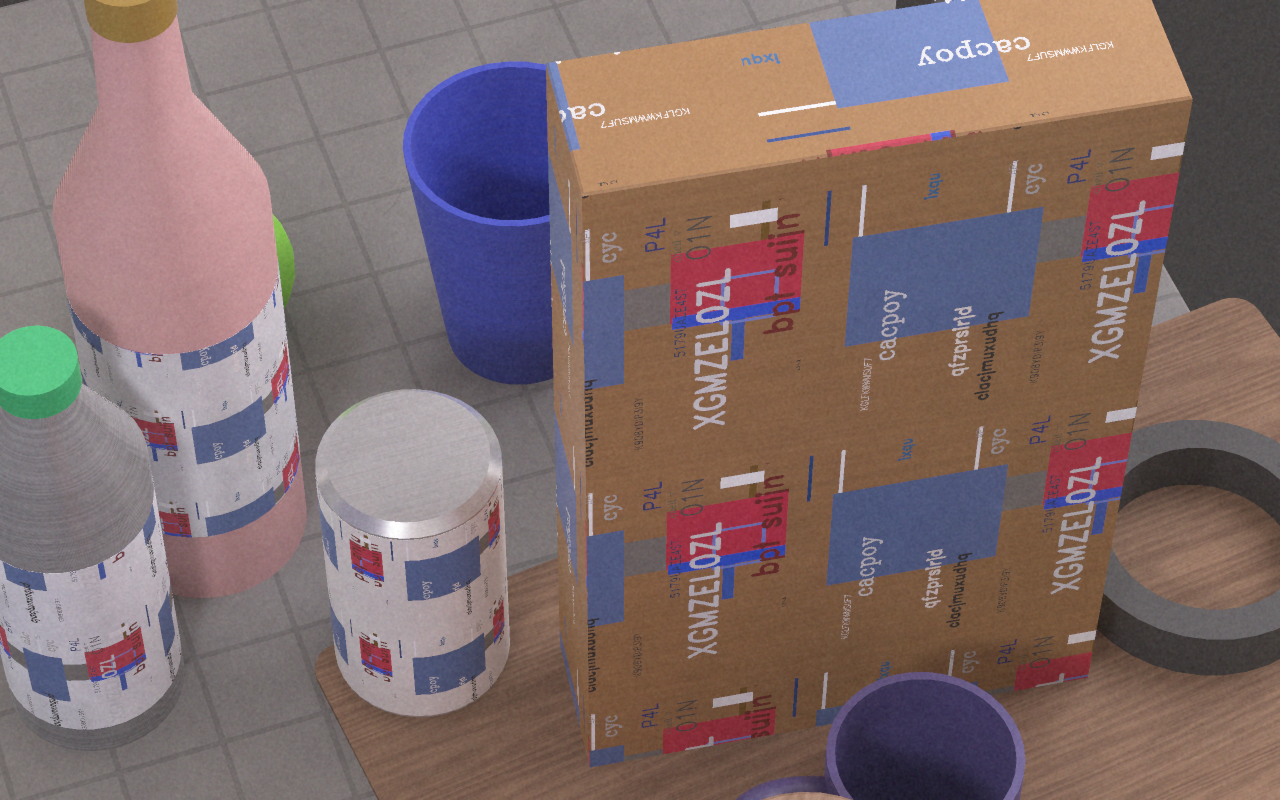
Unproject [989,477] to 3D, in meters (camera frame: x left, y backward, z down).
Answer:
(-0.120, -1.260, 0.027)

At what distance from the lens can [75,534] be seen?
4.117 feet

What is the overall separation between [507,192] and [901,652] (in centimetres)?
26.5

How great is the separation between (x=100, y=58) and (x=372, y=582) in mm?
216

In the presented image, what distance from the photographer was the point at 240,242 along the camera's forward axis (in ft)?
4.143

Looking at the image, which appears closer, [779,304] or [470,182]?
[779,304]

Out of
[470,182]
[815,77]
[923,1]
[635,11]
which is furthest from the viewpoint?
[635,11]

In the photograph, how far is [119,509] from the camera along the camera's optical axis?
1261mm

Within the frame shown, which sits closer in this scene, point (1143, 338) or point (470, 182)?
point (1143, 338)

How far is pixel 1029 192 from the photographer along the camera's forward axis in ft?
3.748

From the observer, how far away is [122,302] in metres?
1.265

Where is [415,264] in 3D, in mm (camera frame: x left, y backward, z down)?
(92, -1505, -56)

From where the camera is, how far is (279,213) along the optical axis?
4.994 feet

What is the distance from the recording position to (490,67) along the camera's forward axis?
55.91 inches

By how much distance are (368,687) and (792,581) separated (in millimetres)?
175

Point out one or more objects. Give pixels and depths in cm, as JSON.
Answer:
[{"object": "box", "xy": [848, 355], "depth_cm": 118.8}]

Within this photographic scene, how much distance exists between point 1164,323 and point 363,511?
1.248ft

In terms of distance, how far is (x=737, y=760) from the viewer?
1355mm
